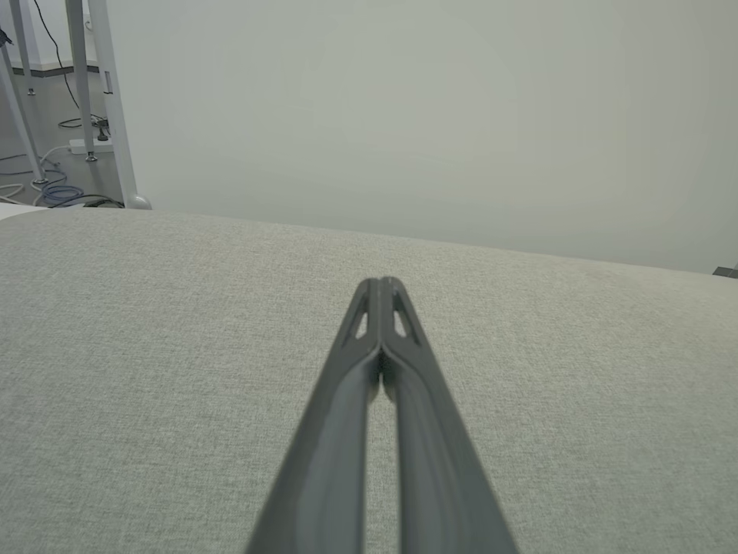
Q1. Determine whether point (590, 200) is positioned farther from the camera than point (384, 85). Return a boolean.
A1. True

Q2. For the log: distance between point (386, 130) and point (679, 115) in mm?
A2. 468

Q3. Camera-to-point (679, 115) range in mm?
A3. 573

